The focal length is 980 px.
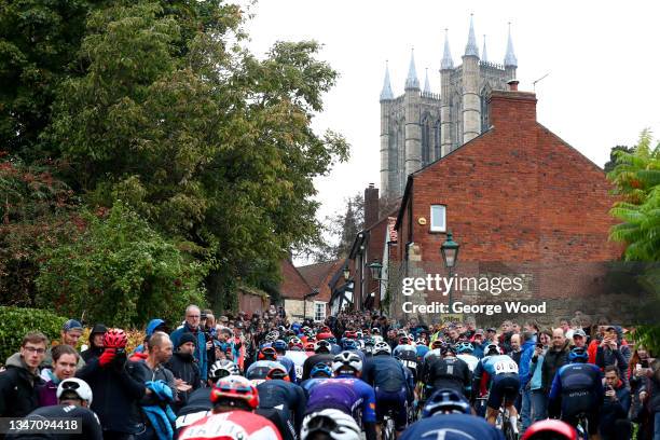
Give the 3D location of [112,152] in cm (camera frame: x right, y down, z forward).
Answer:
(-672, -208, 3023)

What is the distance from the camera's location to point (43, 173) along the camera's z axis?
28109 mm

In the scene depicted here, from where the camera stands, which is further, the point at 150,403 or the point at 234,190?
the point at 234,190

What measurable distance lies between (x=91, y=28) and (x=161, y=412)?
23199mm

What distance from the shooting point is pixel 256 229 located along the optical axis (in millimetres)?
32594

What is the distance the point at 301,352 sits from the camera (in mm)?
18312

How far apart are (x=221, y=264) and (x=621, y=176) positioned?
19394 millimetres

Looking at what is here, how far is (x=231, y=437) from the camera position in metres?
6.29

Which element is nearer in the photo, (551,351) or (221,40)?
(551,351)

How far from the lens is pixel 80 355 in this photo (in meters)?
10.8

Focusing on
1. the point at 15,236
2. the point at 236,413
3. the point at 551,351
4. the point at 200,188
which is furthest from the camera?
the point at 200,188

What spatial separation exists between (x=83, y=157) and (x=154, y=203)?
8.60 feet

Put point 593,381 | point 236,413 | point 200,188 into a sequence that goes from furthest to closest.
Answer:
point 200,188
point 593,381
point 236,413

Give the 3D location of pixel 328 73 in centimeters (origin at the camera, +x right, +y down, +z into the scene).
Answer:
(-7, -620, 4150)

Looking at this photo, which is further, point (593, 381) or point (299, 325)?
point (299, 325)

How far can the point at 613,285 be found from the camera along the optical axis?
23.6 meters

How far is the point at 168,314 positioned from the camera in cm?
2402

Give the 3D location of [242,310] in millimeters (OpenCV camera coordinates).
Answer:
(-6363, 6519, 70812)

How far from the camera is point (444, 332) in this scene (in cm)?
2381

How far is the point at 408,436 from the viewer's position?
652 centimetres

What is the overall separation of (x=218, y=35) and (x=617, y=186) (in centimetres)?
1913

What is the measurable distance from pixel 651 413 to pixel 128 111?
66.5 feet

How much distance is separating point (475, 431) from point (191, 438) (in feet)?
6.03
